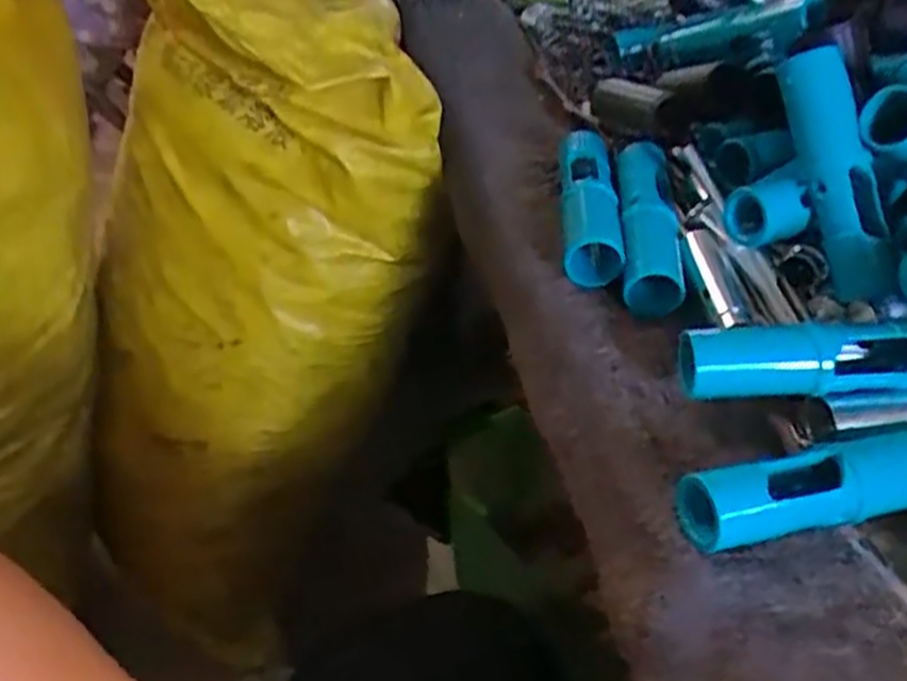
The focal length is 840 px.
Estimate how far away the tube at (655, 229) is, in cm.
44.2
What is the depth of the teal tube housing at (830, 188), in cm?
39.5
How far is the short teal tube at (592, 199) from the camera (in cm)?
46.4
